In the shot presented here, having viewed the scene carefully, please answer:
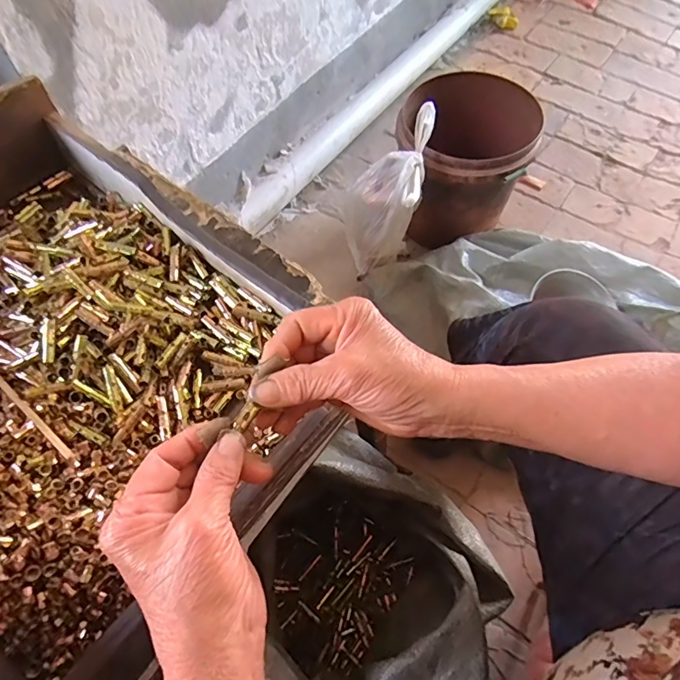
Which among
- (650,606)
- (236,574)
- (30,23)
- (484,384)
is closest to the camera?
(236,574)

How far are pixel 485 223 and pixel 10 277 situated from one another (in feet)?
2.65

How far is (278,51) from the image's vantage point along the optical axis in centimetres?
87.6

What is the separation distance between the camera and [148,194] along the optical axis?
475mm

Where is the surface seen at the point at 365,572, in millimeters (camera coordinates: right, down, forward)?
(33, 296, 600)

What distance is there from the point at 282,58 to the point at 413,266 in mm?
468

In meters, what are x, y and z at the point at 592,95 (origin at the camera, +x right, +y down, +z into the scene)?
(0.669, -0.649, 1.251)

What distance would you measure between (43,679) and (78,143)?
0.48m

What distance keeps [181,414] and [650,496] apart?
37.6 cm

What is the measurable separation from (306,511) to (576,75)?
1.33 metres

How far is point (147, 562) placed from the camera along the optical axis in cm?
23.1

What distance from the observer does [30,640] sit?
311 mm

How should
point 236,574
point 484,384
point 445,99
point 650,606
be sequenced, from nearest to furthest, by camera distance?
point 236,574 < point 484,384 < point 650,606 < point 445,99

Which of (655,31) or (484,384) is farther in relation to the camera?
(655,31)

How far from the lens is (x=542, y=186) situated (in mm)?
1103

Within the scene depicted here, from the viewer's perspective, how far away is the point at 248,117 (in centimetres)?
91.2

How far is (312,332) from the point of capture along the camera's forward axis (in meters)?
0.30

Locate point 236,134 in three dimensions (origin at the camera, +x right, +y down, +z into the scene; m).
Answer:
(-0.200, -0.396, 0.912)

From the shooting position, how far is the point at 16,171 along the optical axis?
54.1 cm

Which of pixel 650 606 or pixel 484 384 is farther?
pixel 650 606

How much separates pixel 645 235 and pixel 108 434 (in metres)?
1.11

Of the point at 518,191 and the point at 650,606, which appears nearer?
the point at 650,606

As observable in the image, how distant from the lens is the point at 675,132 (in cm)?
120.6
